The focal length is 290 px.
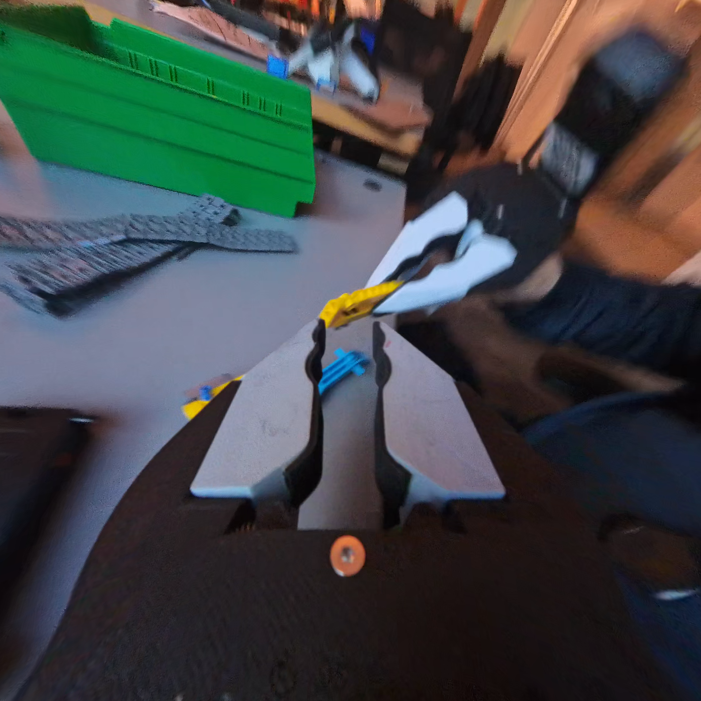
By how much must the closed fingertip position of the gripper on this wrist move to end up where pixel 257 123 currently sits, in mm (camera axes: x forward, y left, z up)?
(140, 92, 210)

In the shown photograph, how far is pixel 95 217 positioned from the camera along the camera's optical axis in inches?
10.77

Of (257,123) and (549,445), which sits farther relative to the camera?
(257,123)

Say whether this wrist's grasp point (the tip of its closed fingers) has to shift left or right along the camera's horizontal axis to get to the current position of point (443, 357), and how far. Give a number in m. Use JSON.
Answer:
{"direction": "right", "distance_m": 0.183}

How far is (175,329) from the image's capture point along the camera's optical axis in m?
0.220

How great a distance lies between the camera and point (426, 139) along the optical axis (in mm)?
1556

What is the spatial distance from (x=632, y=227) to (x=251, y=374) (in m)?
5.504

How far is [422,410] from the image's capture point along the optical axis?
3.30 inches

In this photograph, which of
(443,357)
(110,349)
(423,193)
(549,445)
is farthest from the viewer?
(423,193)

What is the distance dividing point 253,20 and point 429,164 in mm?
1045

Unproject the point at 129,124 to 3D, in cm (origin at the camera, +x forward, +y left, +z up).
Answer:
(28.4, 21.4, 21.8)

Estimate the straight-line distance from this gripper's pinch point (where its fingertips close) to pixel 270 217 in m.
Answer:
0.278

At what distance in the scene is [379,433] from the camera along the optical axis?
7.7cm

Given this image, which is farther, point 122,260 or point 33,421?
point 122,260

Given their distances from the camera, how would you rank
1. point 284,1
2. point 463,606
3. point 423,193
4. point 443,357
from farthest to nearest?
point 284,1 → point 423,193 → point 443,357 → point 463,606

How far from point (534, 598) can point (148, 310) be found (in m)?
0.263

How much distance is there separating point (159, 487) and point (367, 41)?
94.56 inches

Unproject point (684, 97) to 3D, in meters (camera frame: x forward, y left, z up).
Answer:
(3.413, -3.871, 2.938)

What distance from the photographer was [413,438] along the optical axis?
0.075m

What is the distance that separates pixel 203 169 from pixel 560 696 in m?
0.416

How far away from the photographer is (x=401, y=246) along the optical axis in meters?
0.203

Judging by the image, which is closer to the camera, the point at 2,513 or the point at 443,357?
the point at 2,513

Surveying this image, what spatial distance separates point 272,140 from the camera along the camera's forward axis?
30.3cm

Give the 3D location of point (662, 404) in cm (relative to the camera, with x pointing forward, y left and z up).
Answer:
(22.2, -23.5, -4.1)

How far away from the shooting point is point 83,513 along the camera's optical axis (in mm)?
139

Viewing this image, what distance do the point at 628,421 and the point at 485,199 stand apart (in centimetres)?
19.2

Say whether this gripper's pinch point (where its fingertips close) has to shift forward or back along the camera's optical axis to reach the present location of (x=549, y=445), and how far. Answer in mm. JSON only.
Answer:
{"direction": "forward", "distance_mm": 74}
